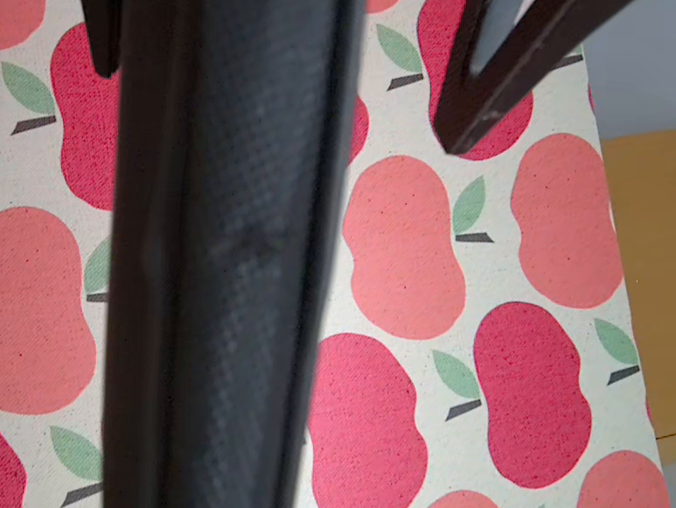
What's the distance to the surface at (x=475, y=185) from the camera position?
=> Seen from the camera, the surface at (x=475, y=185) lies at a depth of 29.0 inches.
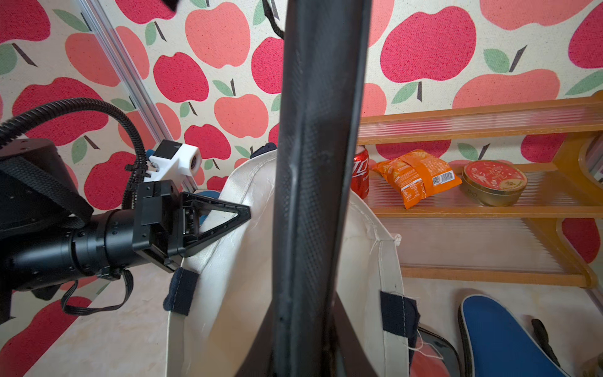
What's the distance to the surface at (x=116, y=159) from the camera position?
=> Seen from the camera, the surface at (x=116, y=159) lies at a depth of 26.2 inches.
